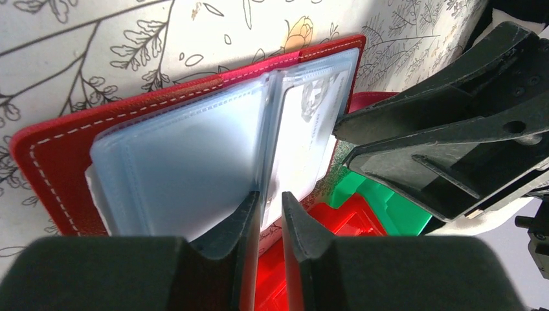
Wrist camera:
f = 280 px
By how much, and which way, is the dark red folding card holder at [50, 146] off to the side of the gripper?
left 5.2cm

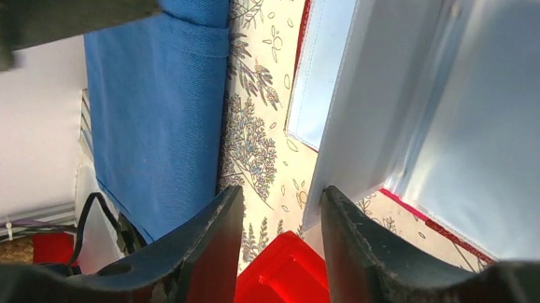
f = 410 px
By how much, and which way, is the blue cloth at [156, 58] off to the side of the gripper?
left 9.5cm

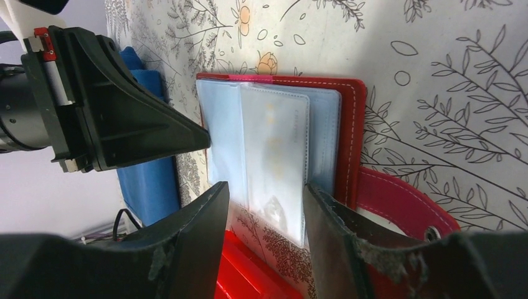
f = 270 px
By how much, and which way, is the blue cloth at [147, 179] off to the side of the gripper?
left 14.4cm

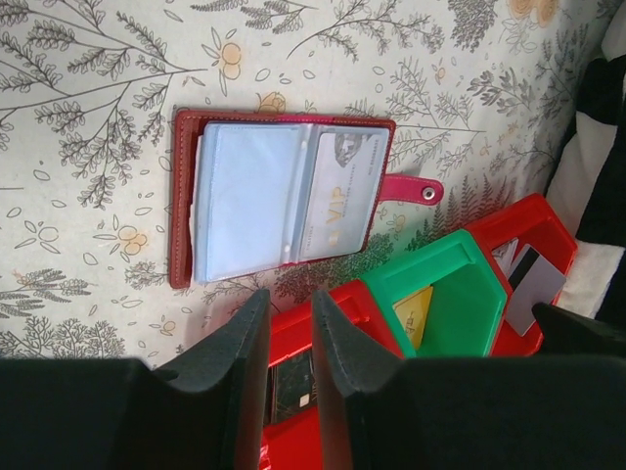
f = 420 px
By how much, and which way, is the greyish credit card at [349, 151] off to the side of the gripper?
right 3.5cm

